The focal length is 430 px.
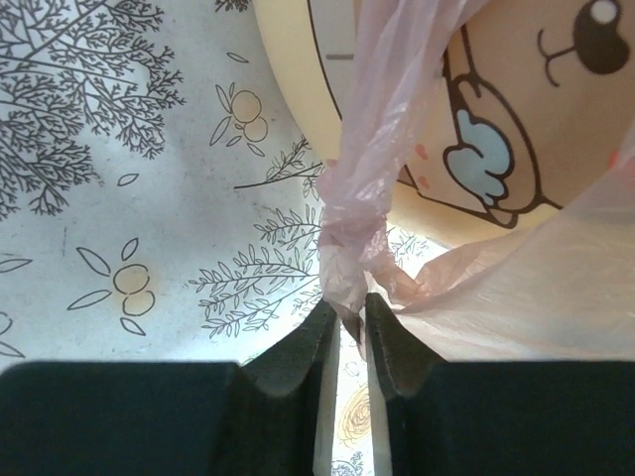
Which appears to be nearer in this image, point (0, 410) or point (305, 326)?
point (0, 410)

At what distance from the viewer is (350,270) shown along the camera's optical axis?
5.13 inches

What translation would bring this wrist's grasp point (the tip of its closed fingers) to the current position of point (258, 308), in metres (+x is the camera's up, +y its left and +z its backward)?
(-0.005, 0.034, -0.009)

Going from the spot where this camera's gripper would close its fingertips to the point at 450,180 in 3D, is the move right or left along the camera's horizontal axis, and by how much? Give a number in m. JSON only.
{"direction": "right", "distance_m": 0.018}

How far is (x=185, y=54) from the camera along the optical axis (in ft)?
0.390

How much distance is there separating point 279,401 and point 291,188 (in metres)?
0.113

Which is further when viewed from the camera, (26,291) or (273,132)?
(273,132)

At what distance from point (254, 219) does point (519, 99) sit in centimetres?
9.6

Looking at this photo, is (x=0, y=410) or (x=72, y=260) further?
(x=72, y=260)

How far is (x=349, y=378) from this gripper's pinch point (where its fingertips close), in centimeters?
7.3

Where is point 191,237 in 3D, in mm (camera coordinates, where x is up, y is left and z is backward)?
(0, 38, -134)

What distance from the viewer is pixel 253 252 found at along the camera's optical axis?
15.0 cm

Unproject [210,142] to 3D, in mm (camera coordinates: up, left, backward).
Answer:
(28, 31, -130)

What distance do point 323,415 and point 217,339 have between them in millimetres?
69

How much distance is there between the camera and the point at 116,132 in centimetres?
11.4

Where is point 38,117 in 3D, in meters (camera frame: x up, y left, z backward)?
(0.027, 0.063, -0.103)

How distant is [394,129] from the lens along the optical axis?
0.092 meters

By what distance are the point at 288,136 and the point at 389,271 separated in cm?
5.7

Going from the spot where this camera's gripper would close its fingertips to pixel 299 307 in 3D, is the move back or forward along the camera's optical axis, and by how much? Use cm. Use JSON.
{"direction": "forward", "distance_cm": 2.2}

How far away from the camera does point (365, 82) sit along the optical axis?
8.9cm

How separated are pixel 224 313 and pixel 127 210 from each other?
4.8 centimetres

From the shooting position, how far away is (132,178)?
4.69 inches

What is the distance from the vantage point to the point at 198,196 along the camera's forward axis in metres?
0.132

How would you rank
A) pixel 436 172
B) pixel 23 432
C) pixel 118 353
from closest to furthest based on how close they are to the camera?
pixel 23 432
pixel 436 172
pixel 118 353

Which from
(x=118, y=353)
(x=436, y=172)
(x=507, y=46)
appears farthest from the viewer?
(x=118, y=353)

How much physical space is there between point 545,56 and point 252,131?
0.093 m

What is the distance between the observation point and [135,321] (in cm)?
13.0
